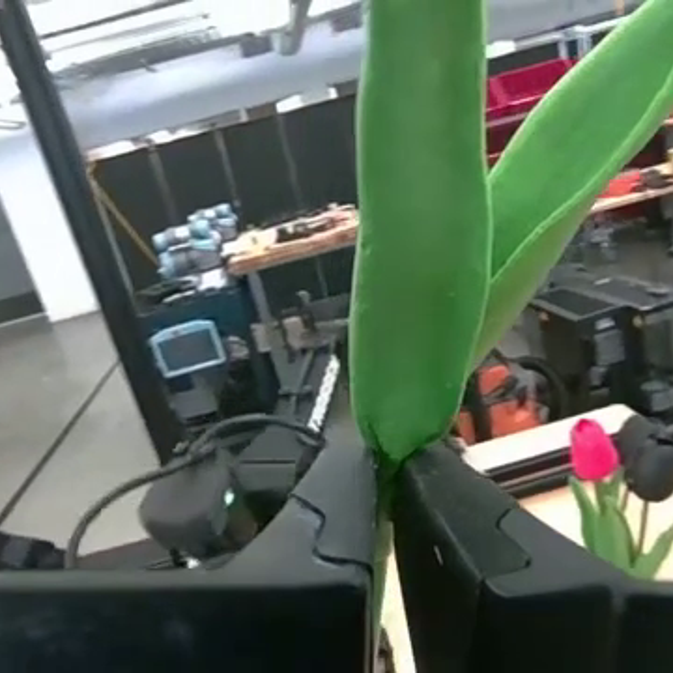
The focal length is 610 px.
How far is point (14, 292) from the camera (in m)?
5.253
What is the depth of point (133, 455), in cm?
346.2
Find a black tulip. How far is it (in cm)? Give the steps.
Pixel: (655, 466)
Edge pixels: (653, 443), (653, 501)
Size in pixels = 501 − 443 = 58 px
Real size ≈ 4.0 cm
Distance = focal length × real size ÷ size in pixels = 610 × 4.0 ÷ 58 = 42.1 cm
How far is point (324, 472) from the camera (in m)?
0.082
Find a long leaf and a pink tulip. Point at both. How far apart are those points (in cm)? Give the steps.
Long leaf: at (423, 258), depth ≈ 8.9 cm
Pink tulip: at (593, 449), depth ≈ 45.0 cm
Gap in the image plane ≈ 20.6 cm
Depth gap = 45.0 − 8.9 = 36.1 cm
Total distance = √(gap in the image plane² + depth gap²) = √(20.6² + 36.1²) = 41.6 cm
